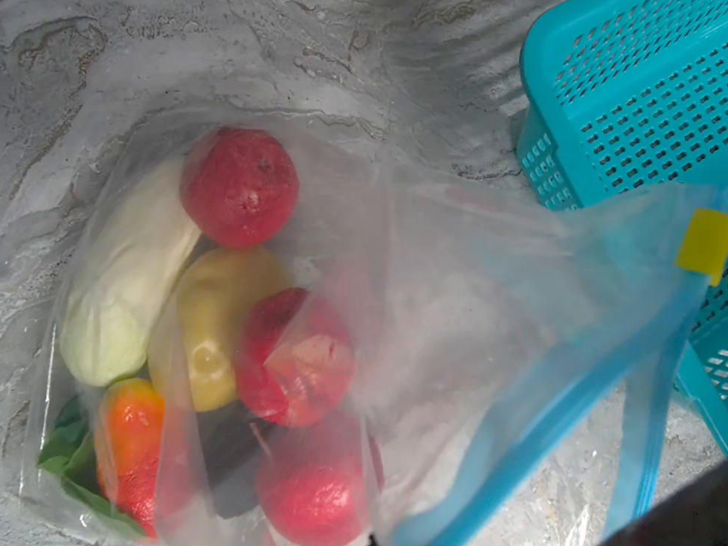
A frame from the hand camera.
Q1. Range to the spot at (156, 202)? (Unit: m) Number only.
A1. 0.283

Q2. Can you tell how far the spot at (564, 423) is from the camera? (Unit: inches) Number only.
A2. 3.1

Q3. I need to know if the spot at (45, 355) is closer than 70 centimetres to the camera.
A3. Yes.

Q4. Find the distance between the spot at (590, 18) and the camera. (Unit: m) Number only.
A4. 0.268

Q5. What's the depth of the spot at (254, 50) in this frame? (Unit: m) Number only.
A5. 0.351

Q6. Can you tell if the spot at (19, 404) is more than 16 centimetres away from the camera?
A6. Yes.

